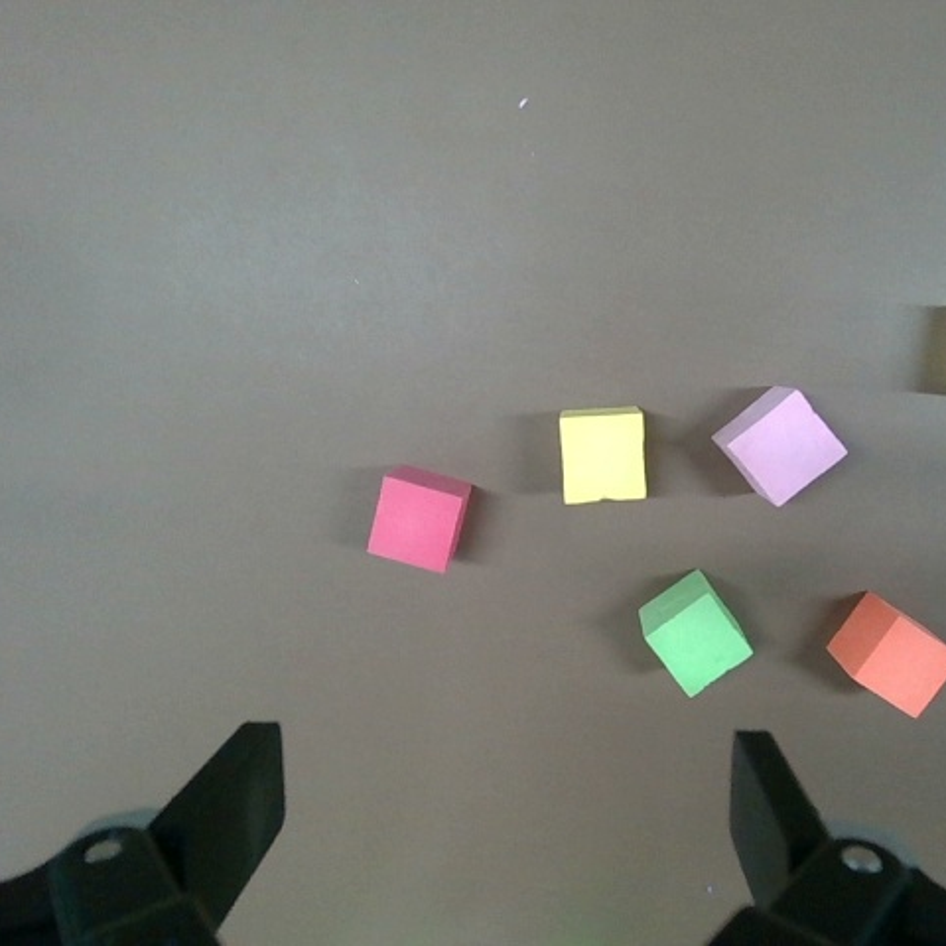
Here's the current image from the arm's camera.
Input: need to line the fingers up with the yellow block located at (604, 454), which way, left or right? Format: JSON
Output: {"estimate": "right"}
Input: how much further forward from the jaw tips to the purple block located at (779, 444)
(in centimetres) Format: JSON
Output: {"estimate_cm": 38.4}
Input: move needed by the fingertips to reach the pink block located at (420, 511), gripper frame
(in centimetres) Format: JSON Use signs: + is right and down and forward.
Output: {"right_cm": -8.8, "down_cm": -0.6, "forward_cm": 39.2}
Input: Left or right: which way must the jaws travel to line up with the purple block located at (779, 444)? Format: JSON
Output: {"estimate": "right"}
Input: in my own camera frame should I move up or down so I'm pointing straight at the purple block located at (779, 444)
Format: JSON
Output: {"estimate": "up"}
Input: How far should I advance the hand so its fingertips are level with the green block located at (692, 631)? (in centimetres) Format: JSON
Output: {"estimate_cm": 39.6}
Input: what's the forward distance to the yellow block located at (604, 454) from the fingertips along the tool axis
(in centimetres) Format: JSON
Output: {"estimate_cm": 38.7}
